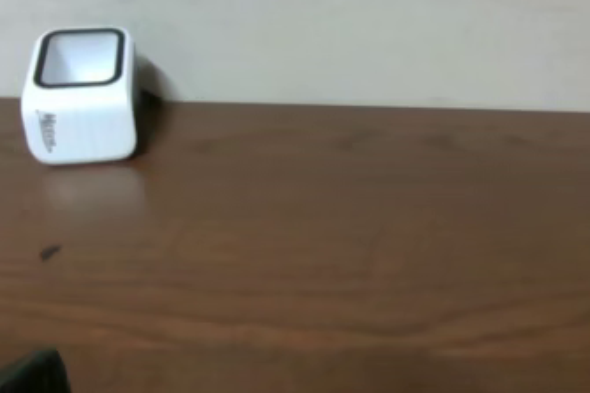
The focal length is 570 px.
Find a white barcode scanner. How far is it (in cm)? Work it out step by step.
Position in the image: (80, 85)
Endpoints: (22, 96), (136, 96)
Size in the image = 136 - 22 = 114 px
Real size ≈ 9.0 cm
Distance from the camera = focal length * real size / size in the image = 570 * 9.0 / 114 = 45.0 cm
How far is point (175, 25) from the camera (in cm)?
57.5
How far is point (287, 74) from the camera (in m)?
0.599
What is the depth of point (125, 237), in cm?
40.5
